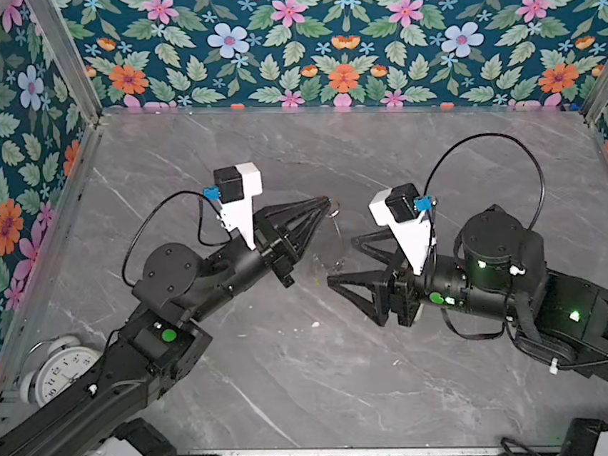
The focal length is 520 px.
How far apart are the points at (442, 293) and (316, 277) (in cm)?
14.1
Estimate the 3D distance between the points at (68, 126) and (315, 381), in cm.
77.6
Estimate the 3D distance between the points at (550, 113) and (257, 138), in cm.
70.1
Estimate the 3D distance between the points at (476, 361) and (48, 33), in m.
1.026
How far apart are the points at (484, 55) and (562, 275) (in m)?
0.731
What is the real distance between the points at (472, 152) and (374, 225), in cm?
66.4
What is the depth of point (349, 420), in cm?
81.4
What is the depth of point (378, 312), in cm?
56.5
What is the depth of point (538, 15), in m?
1.081
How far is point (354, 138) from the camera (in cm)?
117.4
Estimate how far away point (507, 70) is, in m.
1.190
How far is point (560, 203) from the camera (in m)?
1.071
